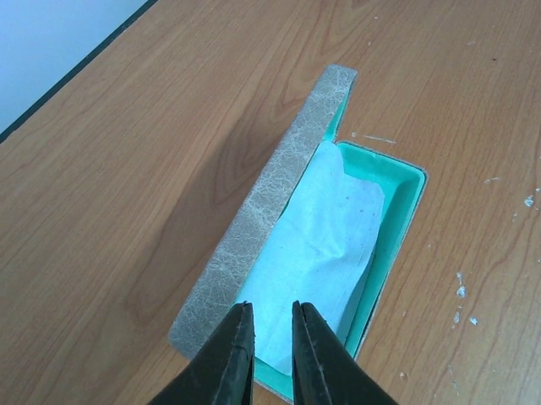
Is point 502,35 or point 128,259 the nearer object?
point 128,259

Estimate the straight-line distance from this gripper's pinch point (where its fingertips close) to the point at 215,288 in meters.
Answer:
0.040

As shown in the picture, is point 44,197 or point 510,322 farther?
point 44,197

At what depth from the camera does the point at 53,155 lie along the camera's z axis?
271 millimetres

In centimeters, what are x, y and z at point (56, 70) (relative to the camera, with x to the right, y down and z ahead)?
(-21.0, -13.3, 32.5)

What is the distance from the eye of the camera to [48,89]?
32.8cm

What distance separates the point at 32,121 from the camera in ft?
0.949

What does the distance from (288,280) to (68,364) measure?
0.473ft

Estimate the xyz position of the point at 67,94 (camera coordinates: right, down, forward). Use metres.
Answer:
(-0.183, -0.099, 0.299)

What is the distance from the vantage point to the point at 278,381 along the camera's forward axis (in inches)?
6.93

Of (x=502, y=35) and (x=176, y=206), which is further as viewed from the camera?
(x=502, y=35)

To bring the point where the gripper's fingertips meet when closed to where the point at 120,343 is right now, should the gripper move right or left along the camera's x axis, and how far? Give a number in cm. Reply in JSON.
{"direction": "left", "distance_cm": 9.2}

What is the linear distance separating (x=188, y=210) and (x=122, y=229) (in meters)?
0.049

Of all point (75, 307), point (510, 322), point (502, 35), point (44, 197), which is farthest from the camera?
point (502, 35)

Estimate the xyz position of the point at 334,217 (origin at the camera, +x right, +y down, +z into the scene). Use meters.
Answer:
(0.043, 0.009, 0.215)

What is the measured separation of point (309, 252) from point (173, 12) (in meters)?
0.292

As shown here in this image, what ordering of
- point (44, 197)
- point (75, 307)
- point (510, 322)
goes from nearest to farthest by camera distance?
point (510, 322), point (75, 307), point (44, 197)

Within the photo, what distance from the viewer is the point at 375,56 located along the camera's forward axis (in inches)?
11.28

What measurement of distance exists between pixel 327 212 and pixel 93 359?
17.0 centimetres

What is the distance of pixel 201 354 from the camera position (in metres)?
0.065

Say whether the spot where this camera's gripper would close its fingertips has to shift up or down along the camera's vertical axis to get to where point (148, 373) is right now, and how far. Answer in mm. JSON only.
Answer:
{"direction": "down", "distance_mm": 65}

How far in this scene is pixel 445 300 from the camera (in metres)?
0.196

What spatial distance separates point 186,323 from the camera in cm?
12.3

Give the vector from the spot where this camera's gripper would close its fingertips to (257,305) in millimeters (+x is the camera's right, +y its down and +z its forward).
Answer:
(-7, 22, 90)

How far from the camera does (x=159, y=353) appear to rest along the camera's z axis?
19.8 cm

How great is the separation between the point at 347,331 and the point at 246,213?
3.96 inches

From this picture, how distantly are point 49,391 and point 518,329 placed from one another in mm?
275
